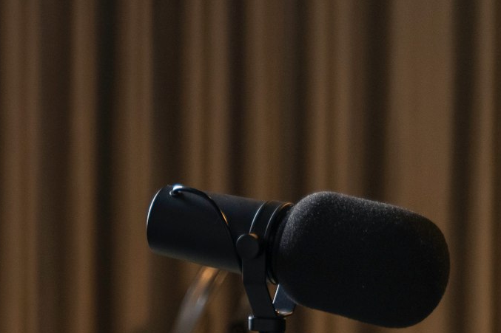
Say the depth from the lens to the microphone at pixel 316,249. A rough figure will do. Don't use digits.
One hundred twenty-three centimetres
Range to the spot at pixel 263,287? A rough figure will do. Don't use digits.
One hundred twenty-six centimetres
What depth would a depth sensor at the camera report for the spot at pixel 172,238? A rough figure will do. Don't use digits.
One hundred thirty-one centimetres
